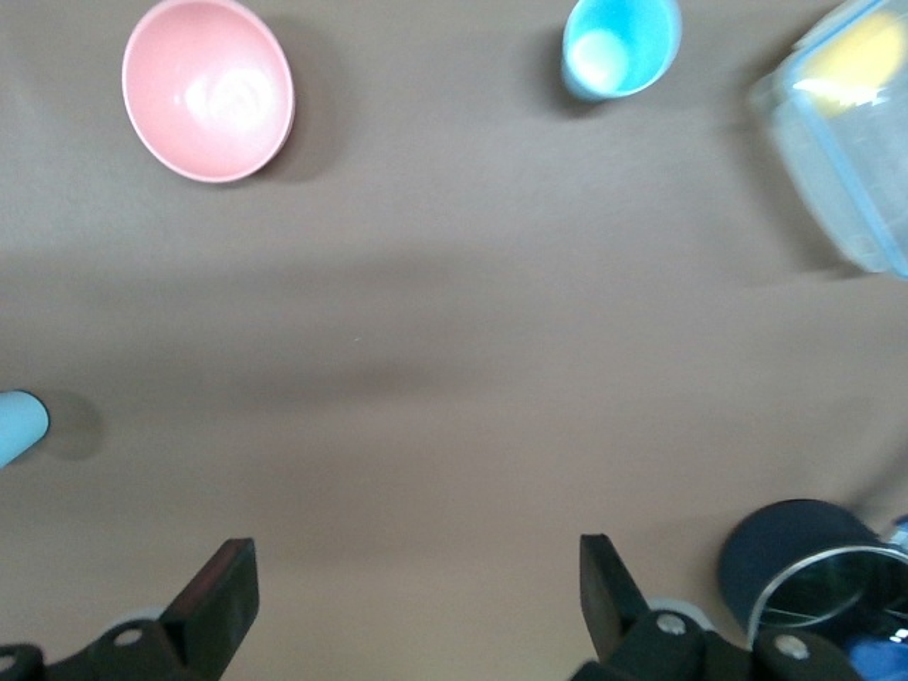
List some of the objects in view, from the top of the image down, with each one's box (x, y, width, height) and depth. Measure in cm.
1. pink bowl: [122, 0, 173, 183]; 45.7 cm
2. light blue cup: [562, 0, 120, 102]; 44.3 cm
3. clear plastic container: [753, 0, 155, 278]; 39.7 cm
4. yellow object: [796, 11, 112, 107]; 39.3 cm
5. light blue cylindrical object: [0, 392, 50, 76]; 52.6 cm
6. dark blue mug: [718, 499, 190, 148]; 50.6 cm

